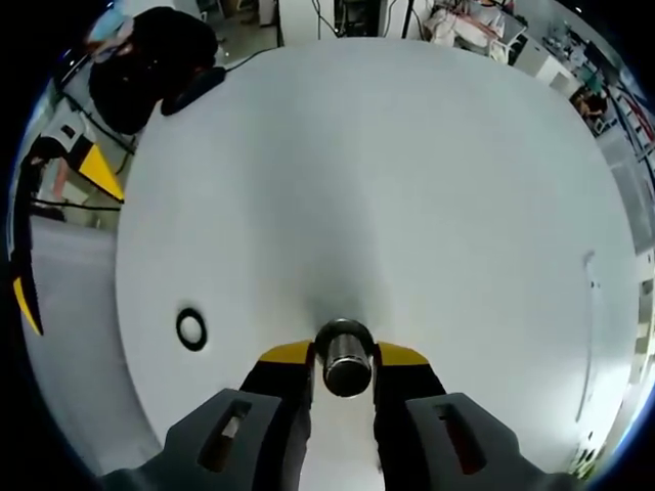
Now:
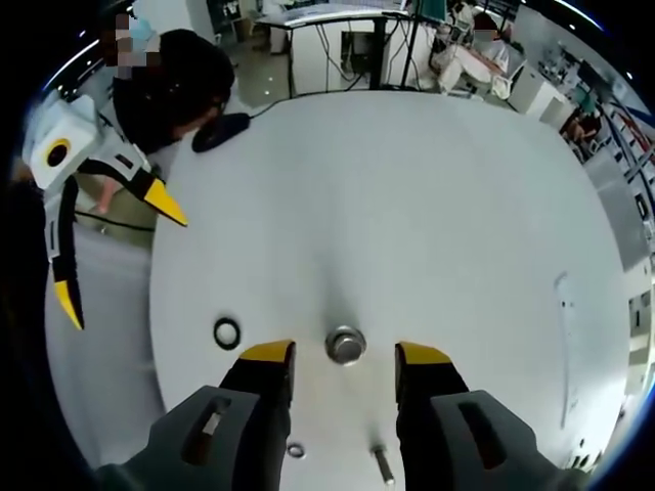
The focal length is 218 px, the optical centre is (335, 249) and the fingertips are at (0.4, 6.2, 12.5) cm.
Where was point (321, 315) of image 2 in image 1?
[312, 307]
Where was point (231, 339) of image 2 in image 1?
[198, 336]
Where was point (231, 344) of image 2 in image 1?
[198, 342]
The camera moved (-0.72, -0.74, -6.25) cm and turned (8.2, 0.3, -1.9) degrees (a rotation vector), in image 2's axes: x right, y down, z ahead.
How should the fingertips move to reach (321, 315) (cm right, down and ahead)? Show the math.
Match in image 1: (312, 307)
Lens distortion: too large to triangulate
Estimated depth ~ 20.2 cm
Right of the camera ~ -1.3 cm
Down from the camera ~ 6.3 cm
Offset = (right, down, depth) - fingertips = (-1.3, 6.3, 20.2) - (0.4, 6.2, 12.5) = (-1.7, 0.1, 7.7) cm
Would the fingertips close on that exact spot? no
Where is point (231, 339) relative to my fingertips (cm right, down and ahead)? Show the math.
Match in image 1: (198, 336)
Lens distortion: too large to triangulate
Estimated depth ~ 19.2 cm
Right of the camera ~ -10.7 cm
Down from the camera ~ 9.2 cm
Offset = (right, down, depth) - fingertips = (-10.7, 9.2, 19.2) - (0.4, 6.2, 12.5) = (-11.1, 3.0, 6.7) cm
Would the fingertips close on that exact spot? no
